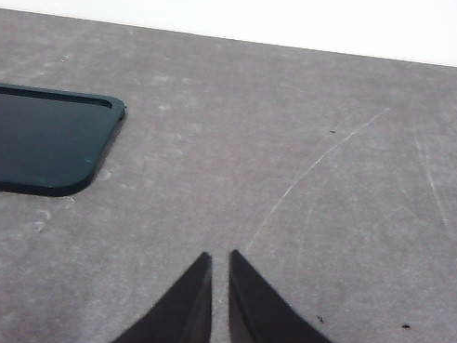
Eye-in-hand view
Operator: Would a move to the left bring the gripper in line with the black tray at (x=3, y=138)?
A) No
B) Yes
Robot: B
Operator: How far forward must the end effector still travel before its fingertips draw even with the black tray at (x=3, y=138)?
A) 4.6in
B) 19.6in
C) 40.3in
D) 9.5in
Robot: D
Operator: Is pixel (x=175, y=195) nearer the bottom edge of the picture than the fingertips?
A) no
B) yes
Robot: A
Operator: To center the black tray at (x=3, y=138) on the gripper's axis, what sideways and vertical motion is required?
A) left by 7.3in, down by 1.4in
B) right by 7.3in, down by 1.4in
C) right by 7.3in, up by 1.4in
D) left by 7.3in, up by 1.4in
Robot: A
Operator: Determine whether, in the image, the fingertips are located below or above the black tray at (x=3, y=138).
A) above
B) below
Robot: B
